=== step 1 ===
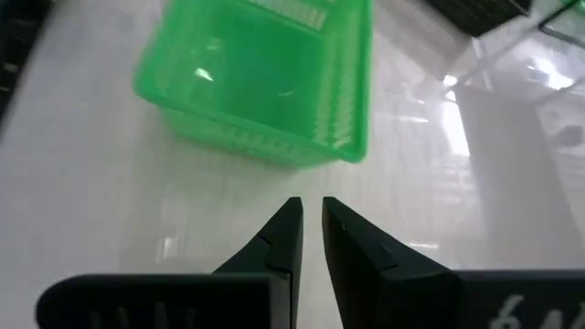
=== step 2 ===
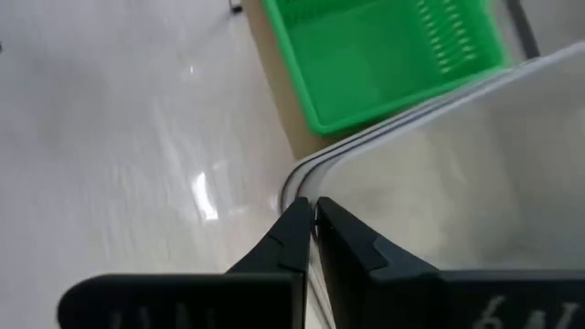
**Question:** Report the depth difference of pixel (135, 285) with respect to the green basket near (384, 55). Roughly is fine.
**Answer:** -0.30 m

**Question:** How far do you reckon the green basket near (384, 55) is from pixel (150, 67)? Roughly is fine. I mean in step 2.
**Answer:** 0.31 m

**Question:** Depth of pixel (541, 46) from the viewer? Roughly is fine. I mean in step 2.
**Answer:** 0.47 m

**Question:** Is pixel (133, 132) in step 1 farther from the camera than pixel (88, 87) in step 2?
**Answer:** no

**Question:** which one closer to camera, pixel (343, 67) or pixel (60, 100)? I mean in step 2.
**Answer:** pixel (343, 67)

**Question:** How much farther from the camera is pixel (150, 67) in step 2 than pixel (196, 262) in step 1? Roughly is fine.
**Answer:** 0.25 m

